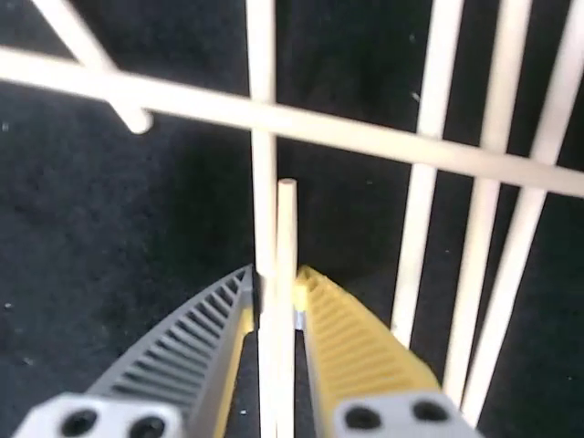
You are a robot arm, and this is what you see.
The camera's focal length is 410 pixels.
If I'm looking through this camera, how far away is pixel (515, 396)? Reply in plain English. Roughly 5.9 inches from the viewpoint.
If I'm looking through this camera, how far away is pixel (71, 416)? Reply in plain English. Roughly 2.9 inches from the viewpoint.
If I'm looking through this camera, how far away is pixel (307, 423)? Reply in plain English. Roughly 6.3 inches from the viewpoint.
If I'm looking through this camera, how far away is pixel (198, 20)? Reply in plain English. Roughly 3.9 inches from the viewpoint.
If I'm looking through this camera, how far away is pixel (305, 232)? Reply in plain English. Roughly 4.9 inches from the viewpoint.
If I'm looking through this camera, how far away is pixel (124, 244)? Reply in plain English. Roughly 5.0 inches from the viewpoint.
What is the depth value of pixel (523, 412)? Reply in plain English. I'd say 6.1 inches.
